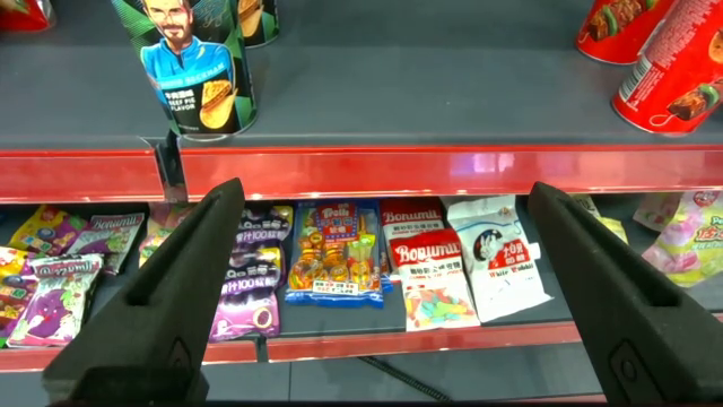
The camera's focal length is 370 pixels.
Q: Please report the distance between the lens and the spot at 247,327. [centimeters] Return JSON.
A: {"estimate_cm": 58.1}
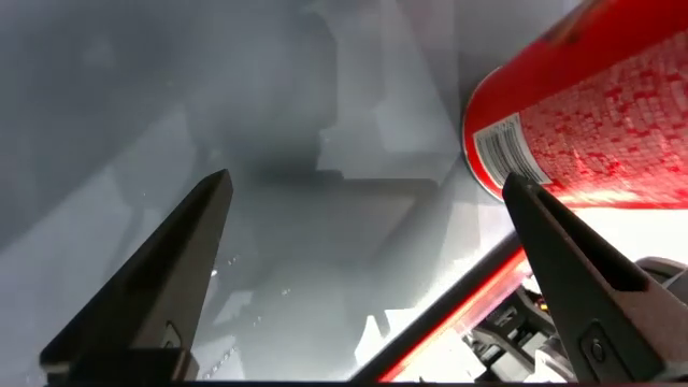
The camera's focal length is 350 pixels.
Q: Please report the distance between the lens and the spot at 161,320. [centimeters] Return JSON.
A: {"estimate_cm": 7.7}
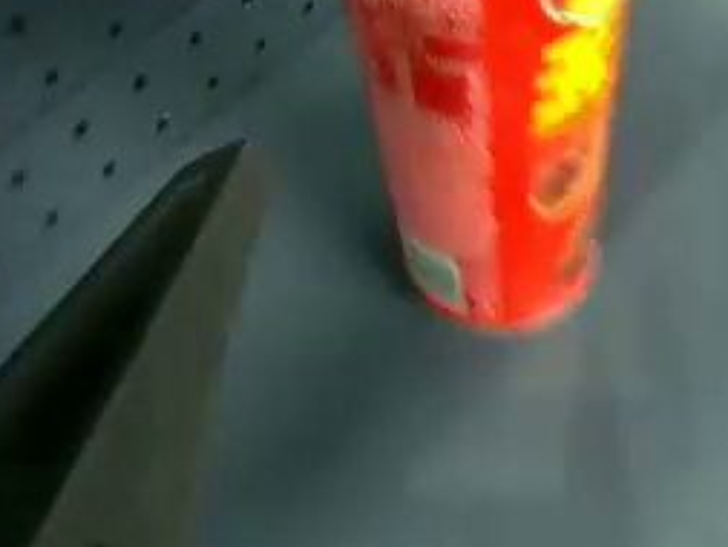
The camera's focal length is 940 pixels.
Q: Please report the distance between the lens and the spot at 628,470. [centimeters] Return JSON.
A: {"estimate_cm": 28.4}
